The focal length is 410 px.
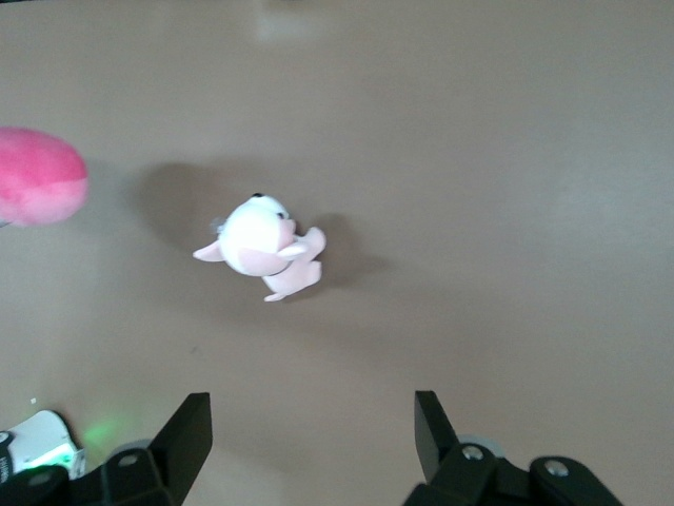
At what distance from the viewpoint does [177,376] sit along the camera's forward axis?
814 mm

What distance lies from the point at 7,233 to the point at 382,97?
986 mm

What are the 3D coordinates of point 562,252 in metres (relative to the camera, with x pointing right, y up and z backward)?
(0.300, 0.003, -0.544)

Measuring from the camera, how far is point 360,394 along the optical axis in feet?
2.180

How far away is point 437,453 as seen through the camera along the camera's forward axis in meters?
0.116

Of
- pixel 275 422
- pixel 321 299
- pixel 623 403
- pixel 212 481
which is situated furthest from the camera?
pixel 212 481

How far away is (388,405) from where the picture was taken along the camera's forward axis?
648 millimetres

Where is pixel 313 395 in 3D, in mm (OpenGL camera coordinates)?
(-45, -242, -698)

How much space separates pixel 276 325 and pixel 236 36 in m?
0.520

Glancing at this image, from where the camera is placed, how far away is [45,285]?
95.8cm

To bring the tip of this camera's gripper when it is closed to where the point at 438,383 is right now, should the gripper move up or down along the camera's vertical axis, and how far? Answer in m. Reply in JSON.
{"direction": "down", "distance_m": 0.135}

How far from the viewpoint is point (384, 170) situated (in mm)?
632

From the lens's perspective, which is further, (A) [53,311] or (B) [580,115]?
(A) [53,311]

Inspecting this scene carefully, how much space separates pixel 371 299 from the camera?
25.60 inches

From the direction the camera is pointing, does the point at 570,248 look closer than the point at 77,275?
Yes

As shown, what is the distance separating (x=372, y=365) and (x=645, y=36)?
57.3 centimetres

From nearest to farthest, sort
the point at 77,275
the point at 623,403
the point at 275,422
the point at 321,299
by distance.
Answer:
the point at 623,403 < the point at 321,299 < the point at 275,422 < the point at 77,275

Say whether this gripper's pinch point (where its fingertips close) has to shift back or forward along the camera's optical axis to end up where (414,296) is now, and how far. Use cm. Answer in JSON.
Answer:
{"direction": "forward", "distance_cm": 45.9}

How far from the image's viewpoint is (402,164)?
2.036 ft

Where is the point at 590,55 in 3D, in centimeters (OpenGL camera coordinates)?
(32.4, 25.7, -52.1)

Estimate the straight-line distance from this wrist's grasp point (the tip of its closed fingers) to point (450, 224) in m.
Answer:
0.479

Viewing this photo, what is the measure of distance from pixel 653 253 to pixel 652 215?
4.7cm

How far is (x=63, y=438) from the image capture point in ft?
3.016

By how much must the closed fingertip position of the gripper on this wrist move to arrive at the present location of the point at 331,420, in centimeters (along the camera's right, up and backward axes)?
(-0.3, -21.9, -52.3)

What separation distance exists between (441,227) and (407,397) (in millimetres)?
270

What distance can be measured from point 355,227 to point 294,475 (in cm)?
45.5
